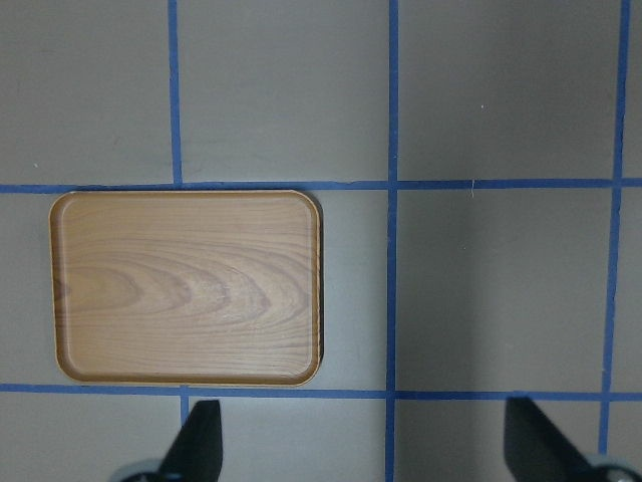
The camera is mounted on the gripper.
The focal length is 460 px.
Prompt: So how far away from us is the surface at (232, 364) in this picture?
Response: 540 mm.

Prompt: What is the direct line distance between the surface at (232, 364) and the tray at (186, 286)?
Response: 104 mm.

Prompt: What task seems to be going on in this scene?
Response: No clear task is visible, though the gripper may be about to pick something up or place something.

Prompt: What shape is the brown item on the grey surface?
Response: A rectangle with rounded corners

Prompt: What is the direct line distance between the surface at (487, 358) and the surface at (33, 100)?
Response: 593 mm.

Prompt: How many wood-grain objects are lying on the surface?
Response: There is one wood-grain object.

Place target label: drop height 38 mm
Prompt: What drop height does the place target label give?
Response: 38 mm

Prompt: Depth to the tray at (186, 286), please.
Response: 535 mm.

